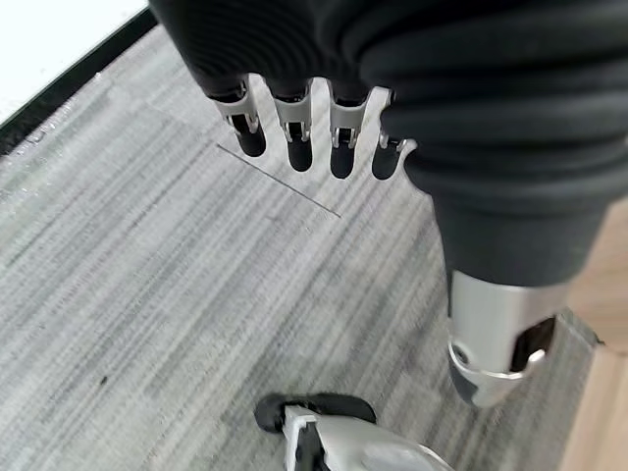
Input: I'd like to know which is nearer the camera: the point at (566,313) or the point at (166,50).
Output: the point at (566,313)
Input: For this image, is the camera closer to the point at (73,122) or not, when compared with the point at (189,337)? (yes/no)
Output: no
Input: Tell me the distance between the camera and the point at (532,140).
Output: around 42 mm
Input: Work out how much farther the point at (106,52) lies from the camera than the point at (351,272) does.
Output: around 102 mm
Input: How far off is the point at (73,122) from the point at (106,52)?
Output: around 175 mm
